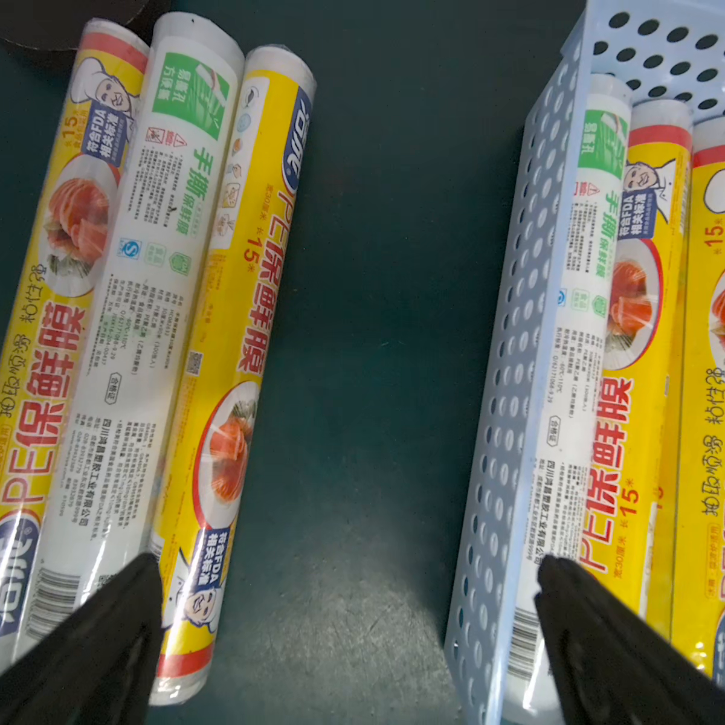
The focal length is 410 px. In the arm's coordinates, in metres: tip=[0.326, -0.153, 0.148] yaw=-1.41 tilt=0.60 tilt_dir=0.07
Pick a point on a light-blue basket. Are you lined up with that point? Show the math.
Light-blue basket: at (515, 377)
Going straight down, the gripper lands at: (343, 481)
Offset right in the image ~ 0.077 m
Offset up in the image ~ 0.051 m
Image right, in the arm's axes = (cos(yaw), sin(yaw)) = (cos(-1.41), sin(-1.41)) = (0.160, -0.987)
Image up, in the arm's axes = (-sin(yaw), cos(yaw)) = (0.987, 0.160)
Move = offset right * image right + offset up * image up = 0.077 * (0.160, -0.987) + 0.051 * (0.987, 0.160) = (0.063, -0.068) m
Target = tip + move = (0.326, -0.153) + (0.063, -0.068) = (0.389, -0.221) m
Length of the move = sqrt(0.063**2 + (-0.068)**2) = 0.093 m
Lined up (within 0.02 m)? 0.093 >= 0.02, so no
